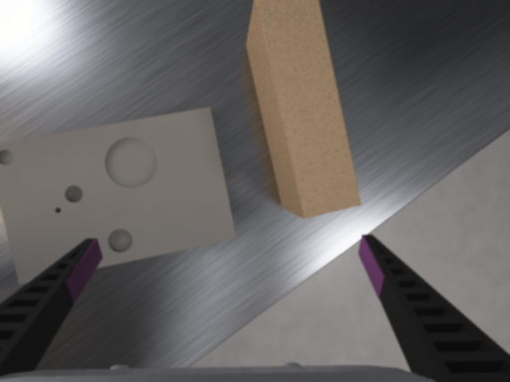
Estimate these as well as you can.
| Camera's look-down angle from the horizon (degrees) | 84 |
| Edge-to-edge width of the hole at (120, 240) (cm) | 2 |
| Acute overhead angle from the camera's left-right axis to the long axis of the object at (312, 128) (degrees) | 77 |
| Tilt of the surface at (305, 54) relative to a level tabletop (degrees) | 0 |
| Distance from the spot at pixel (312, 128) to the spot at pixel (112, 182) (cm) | 20 |
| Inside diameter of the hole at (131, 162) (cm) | 5 |
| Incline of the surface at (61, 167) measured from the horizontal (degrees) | 0 |
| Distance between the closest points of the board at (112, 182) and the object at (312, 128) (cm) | 5 |
